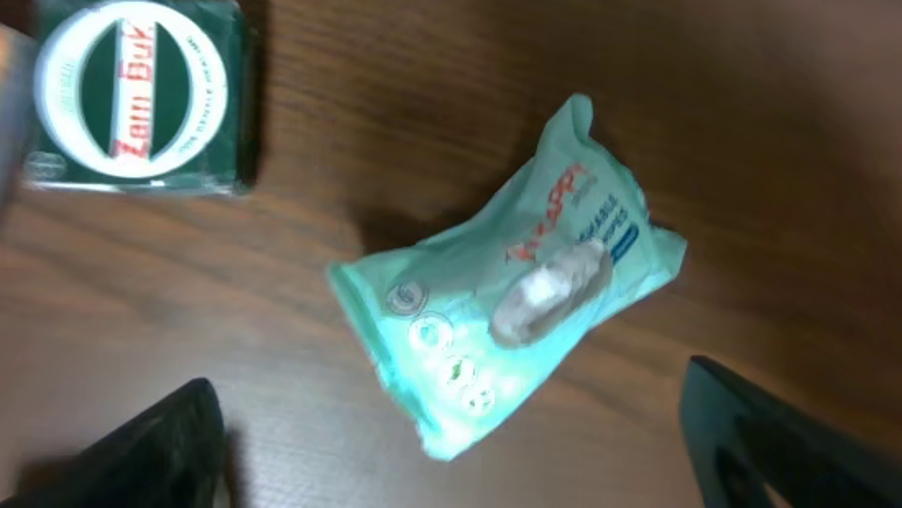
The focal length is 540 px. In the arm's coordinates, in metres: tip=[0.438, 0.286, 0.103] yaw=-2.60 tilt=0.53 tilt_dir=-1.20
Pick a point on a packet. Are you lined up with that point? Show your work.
Packet: at (472, 306)
Where the gripper would land: (414, 355)
Gap right in the picture ≈ 0.018 m
Gap up in the picture ≈ 0.015 m
Picture right, in the arm's axes = (cos(yaw), sin(yaw)) = (cos(-2.60), sin(-2.60)) = (-0.857, -0.516)
Picture up, in the arm's axes = (-sin(yaw), cos(yaw)) = (0.516, -0.857)
Move = gap right × picture right + gap up × picture up = 0.018 × (-0.857, -0.516) + 0.015 × (0.516, -0.857) = (-0.008, -0.022) m
Goal = tip + move = (0.438, 0.286) + (-0.008, -0.022) = (0.430, 0.264) m
Length of the move = √((-0.008)² + (-0.022)²) = 0.023 m
Lined up (within 0.02 m)? 0.023 ≥ 0.02, so no
